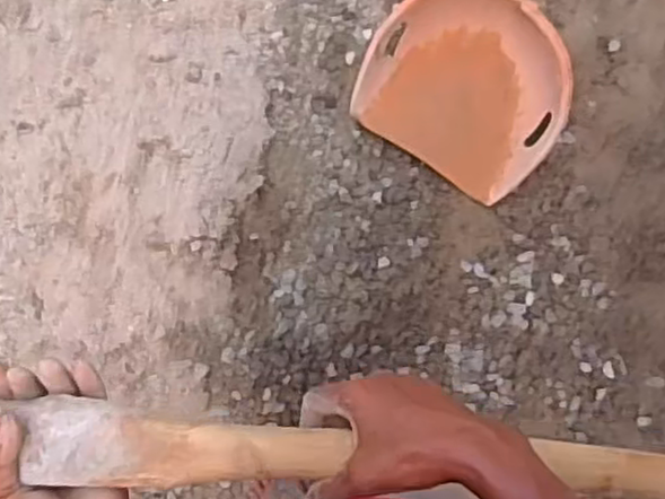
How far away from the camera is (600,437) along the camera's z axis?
4.748 ft

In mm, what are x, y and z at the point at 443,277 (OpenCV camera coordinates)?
(217, 55, 1541)

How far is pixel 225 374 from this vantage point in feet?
4.57

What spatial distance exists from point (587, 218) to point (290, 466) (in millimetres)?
1196

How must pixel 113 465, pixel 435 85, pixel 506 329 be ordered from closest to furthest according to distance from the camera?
pixel 113 465
pixel 506 329
pixel 435 85

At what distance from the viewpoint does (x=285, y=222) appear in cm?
144.7

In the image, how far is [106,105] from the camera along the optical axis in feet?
4.56

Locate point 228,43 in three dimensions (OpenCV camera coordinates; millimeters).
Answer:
(-198, -390, 1475)

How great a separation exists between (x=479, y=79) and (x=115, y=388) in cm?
95.8

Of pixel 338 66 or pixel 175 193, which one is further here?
pixel 338 66

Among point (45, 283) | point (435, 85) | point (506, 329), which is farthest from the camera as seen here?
point (435, 85)

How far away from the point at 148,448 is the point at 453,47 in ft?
4.29

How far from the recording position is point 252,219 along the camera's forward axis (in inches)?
54.90

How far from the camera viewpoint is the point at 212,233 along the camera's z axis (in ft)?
4.40

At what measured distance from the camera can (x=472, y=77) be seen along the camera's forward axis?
1.64m

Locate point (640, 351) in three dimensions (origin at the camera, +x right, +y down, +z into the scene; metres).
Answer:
(0.600, 0.201, 1.543)

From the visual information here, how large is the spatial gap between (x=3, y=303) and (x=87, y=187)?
25.3cm

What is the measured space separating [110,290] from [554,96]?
0.94 m

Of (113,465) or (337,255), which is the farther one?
(337,255)

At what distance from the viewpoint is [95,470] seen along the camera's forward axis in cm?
50.0

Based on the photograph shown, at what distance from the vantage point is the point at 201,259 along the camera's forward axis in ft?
4.41

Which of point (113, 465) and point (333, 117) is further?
point (333, 117)
